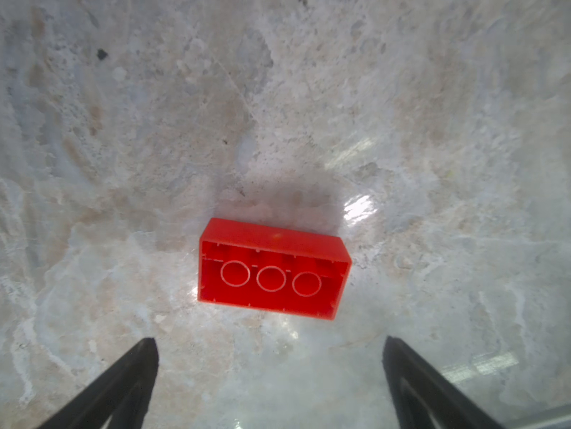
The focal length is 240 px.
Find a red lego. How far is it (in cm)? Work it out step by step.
Position in the image: (280, 270)
Edge pixels: (199, 258), (346, 279)
Size in the image = √((346 − 199)² + (279 − 258)²) = 148 px
Real size ≈ 6.3 cm
Depth = focal length × real size / size in the image = 240 × 6.3 / 148 = 10.2 cm
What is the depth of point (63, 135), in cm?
10.6
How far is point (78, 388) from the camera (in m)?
0.17
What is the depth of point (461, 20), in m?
0.09
